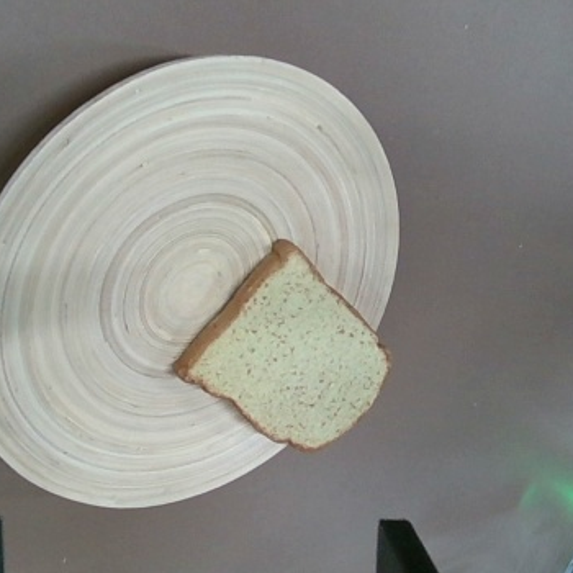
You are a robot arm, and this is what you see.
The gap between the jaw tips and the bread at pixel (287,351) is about 284 millimetres.
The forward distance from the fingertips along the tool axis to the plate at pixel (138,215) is 213 millimetres.
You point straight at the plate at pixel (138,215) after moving 45 millimetres to the left and 88 millimetres up.
